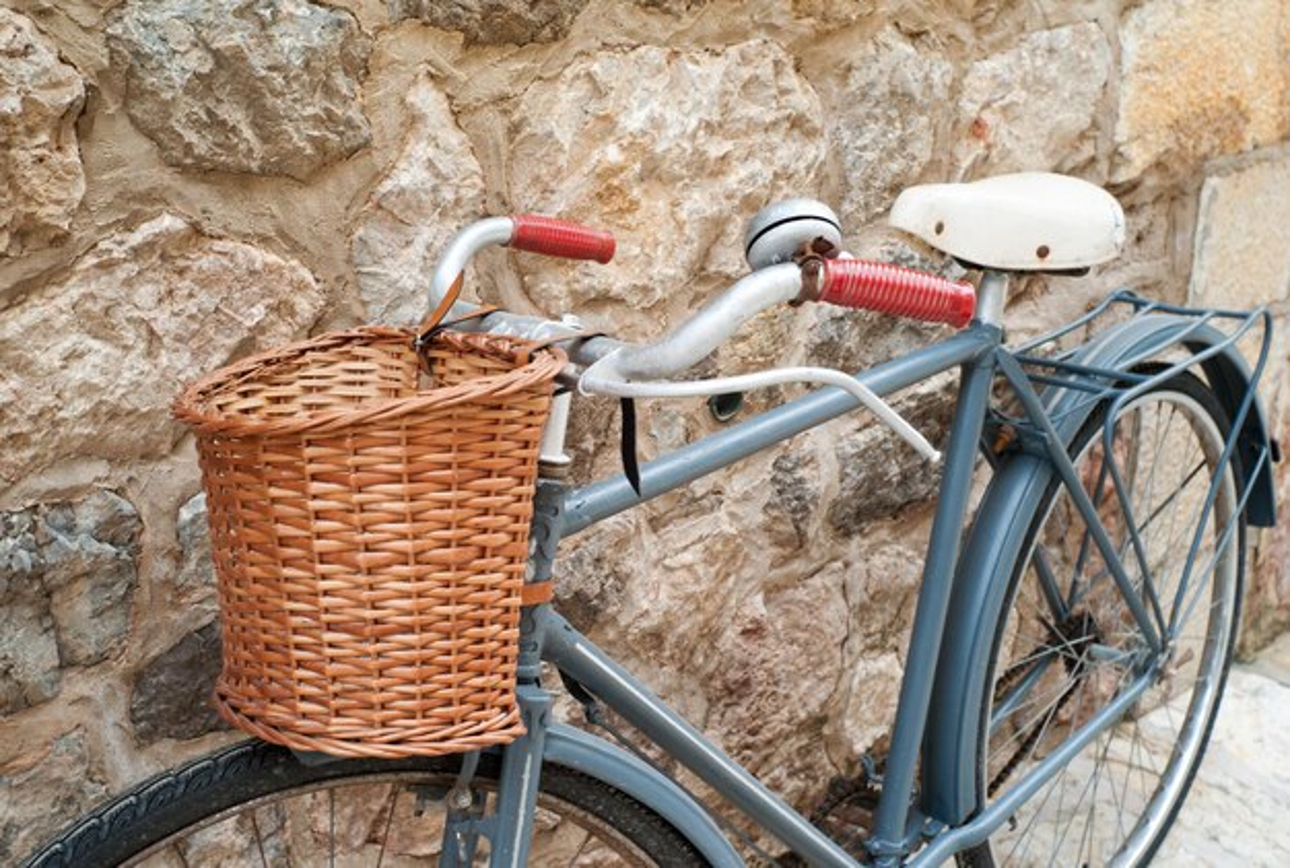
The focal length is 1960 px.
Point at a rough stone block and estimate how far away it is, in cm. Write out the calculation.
Pixel: (660, 165)
Opposite edges: (520, 260), (808, 87)
Apparent size = √((808 − 520)² + (260 − 87)²) = 336 px
Physical size ≈ 30.1 cm
Distance = focal length × physical size / apparent size = 1960 × 30.1 / 336 = 175.6 cm
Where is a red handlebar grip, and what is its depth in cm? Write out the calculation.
Pixel: (897, 291)
Opposite edges: (823, 277), (975, 306)
Apparent size = √((975 − 823)² + (306 − 277)²) = 155 px
Physical size ≈ 10.9 cm
Distance = focal length × physical size / apparent size = 1960 × 10.9 / 155 = 137.8 cm
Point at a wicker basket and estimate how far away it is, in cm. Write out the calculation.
Pixel: (374, 535)
Opposite edges: (361, 753), (386, 328)
Apparent size = √((386 − 361)² + (753 − 328)²) = 426 px
Physical size ≈ 26.9 cm
Distance = focal length × physical size / apparent size = 1960 × 26.9 / 426 = 123.8 cm
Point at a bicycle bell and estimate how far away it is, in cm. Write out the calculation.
Pixel: (792, 231)
Opposite edges: (744, 244), (837, 221)
Apparent size = √((837 − 744)² + (244 − 221)²) = 96 px
Physical size ≈ 6.5 cm
Distance = focal length × physical size / apparent size = 1960 × 6.5 / 96 = 132.7 cm
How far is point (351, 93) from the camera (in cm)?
153.2
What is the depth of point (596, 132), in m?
1.70
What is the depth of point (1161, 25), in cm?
228.9
